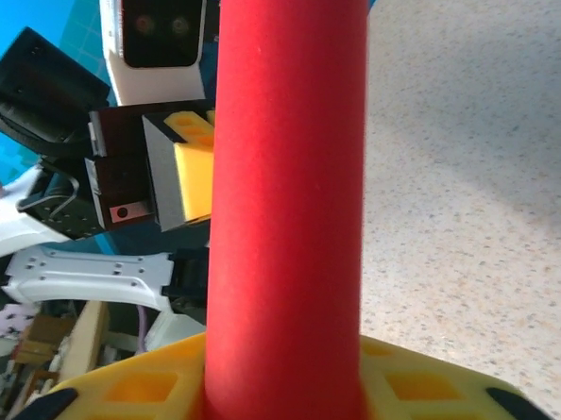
The distance between the lens and point (199, 369) is 2.7 in.
A straight line from point (220, 300) to point (251, 149) would be 1.0 in long.
The vector from point (73, 96) to point (112, 399) has a length of 8.8 in.
Checking point (73, 96) against point (220, 300), the one with less depth is point (220, 300).
